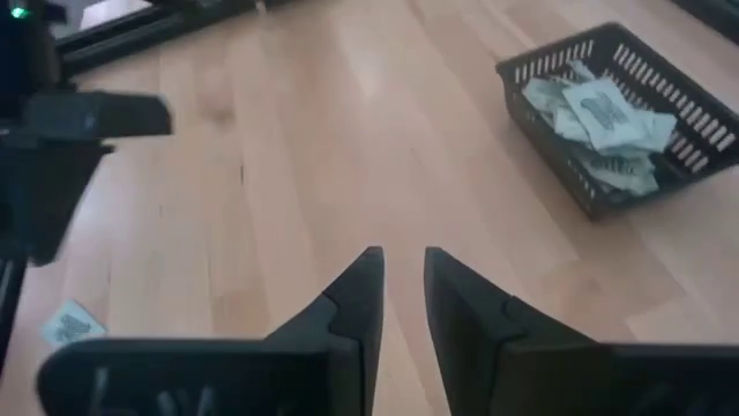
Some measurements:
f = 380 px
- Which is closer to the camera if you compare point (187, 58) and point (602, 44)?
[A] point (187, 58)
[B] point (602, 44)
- B
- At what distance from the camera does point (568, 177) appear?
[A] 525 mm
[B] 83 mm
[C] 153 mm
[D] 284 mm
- D
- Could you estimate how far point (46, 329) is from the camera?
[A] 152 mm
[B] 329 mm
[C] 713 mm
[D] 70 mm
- B
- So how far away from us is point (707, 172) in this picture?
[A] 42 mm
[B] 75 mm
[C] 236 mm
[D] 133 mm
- C
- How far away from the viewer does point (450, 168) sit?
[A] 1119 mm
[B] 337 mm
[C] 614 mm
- B
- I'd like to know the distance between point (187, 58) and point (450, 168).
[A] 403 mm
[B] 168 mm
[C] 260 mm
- A
